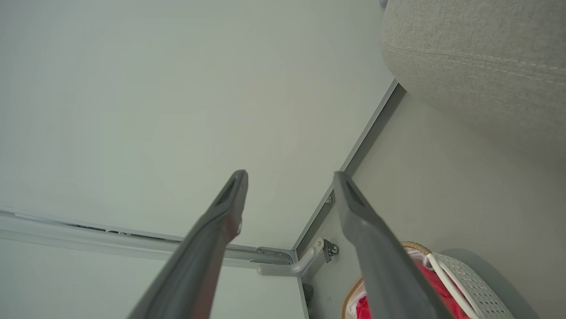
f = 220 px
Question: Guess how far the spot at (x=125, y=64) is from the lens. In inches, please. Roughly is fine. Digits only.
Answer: 20

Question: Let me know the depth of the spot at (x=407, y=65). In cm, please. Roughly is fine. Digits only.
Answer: 28

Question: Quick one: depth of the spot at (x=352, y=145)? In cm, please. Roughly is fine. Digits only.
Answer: 74

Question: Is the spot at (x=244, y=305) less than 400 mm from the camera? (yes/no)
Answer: No.

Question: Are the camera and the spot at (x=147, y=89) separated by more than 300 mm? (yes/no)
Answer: Yes.

